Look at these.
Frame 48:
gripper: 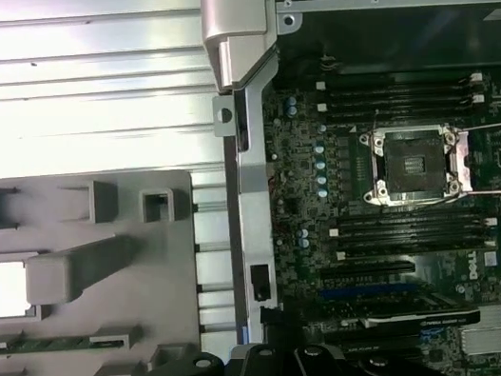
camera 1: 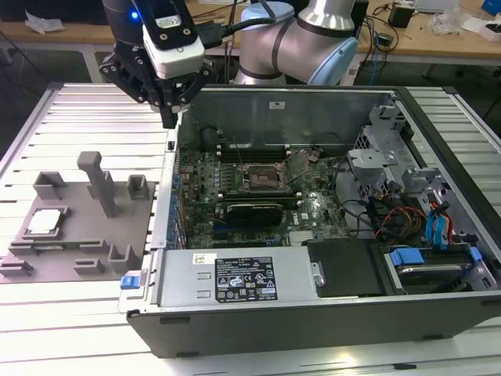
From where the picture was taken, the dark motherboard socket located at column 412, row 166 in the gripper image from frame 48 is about 14 inches away.
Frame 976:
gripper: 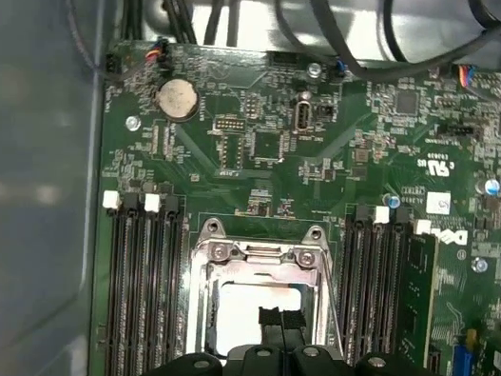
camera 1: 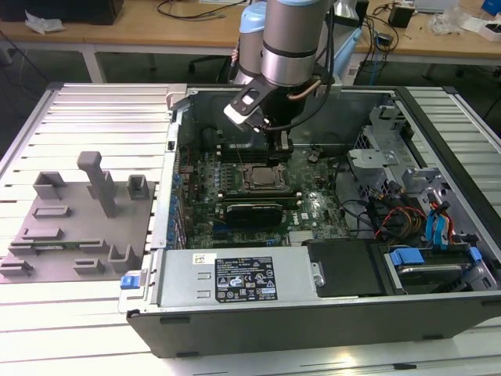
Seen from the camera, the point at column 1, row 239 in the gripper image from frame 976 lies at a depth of 5 inches.
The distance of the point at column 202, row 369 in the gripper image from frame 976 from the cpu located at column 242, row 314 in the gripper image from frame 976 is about 4 inches.
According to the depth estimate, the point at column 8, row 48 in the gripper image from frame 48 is 15 inches from the camera.
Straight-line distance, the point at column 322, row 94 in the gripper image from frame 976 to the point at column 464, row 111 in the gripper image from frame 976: 3 inches.
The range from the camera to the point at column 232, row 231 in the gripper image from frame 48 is 14 inches.
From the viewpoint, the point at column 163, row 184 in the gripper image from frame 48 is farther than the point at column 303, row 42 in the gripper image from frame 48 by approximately 4 inches.
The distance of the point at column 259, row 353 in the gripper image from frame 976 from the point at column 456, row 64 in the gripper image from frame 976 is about 7 inches.
